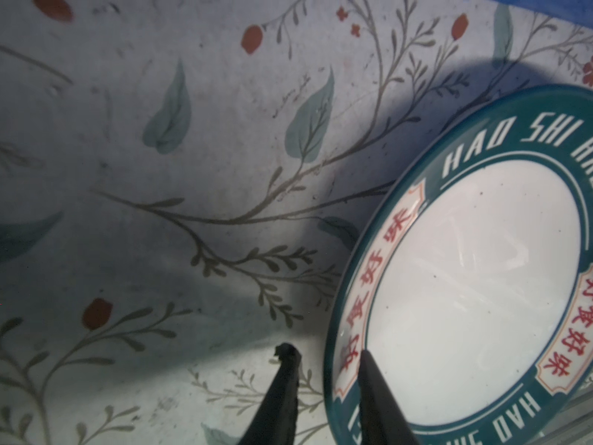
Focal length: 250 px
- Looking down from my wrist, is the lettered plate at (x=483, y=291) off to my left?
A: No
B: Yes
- A
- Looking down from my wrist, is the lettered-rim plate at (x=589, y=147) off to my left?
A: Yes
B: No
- B
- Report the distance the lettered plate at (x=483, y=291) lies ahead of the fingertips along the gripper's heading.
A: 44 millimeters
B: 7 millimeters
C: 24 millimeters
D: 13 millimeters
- A
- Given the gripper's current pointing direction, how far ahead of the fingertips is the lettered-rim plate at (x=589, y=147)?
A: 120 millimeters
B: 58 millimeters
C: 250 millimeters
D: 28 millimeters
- B
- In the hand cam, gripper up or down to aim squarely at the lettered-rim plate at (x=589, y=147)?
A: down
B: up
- B
